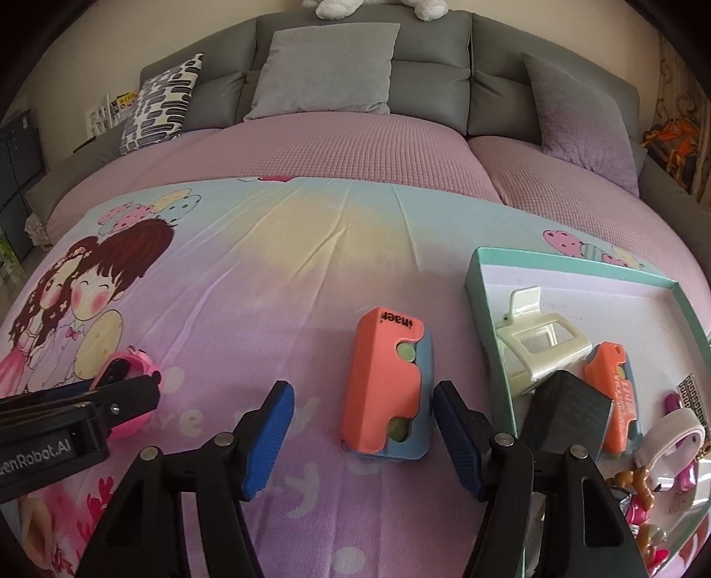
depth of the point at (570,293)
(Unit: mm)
167

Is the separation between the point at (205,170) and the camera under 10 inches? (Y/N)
N

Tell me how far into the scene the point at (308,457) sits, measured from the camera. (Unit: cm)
11.1

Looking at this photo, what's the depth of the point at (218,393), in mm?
128

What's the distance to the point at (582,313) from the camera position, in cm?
15.5

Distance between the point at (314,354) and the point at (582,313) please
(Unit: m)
0.193

